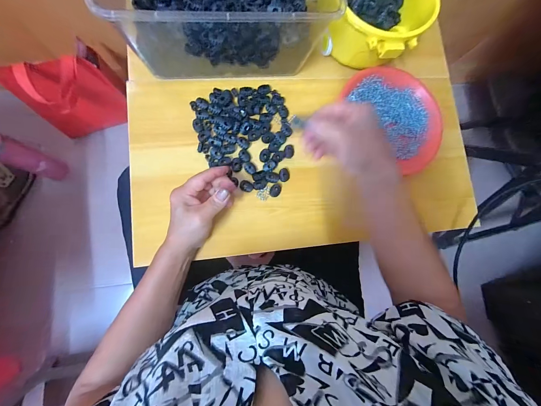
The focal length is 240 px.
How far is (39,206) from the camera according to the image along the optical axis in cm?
79.4

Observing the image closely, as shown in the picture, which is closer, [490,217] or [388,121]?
[388,121]

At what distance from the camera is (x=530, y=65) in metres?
0.863

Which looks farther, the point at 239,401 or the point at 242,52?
the point at 242,52

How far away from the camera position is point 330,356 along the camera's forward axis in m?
0.195

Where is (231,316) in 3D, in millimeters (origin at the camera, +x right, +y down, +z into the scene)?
(-40, 115, 248)

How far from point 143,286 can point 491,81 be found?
140.5 centimetres

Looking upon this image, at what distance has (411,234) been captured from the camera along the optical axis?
1.007ft

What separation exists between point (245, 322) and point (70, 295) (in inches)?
34.16

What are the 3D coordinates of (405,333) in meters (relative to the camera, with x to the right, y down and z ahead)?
(0.135, 0.130, 0.245)

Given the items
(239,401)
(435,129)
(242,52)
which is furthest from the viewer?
(435,129)

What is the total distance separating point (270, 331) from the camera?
0.226 m

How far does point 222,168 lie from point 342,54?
29.3 cm

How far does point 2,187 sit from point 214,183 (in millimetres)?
827

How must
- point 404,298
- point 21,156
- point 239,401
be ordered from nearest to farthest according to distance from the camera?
point 239,401
point 404,298
point 21,156

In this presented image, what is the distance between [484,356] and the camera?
22.9 centimetres

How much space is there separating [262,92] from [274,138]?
0.086 meters

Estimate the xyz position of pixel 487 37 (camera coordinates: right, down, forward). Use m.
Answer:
(0.879, -0.670, 0.988)

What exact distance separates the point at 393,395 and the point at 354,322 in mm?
73

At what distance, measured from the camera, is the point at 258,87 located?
0.419 meters

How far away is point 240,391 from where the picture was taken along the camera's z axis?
18.7 centimetres

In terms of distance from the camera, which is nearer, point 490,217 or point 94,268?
point 94,268

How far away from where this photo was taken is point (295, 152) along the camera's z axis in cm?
41.1
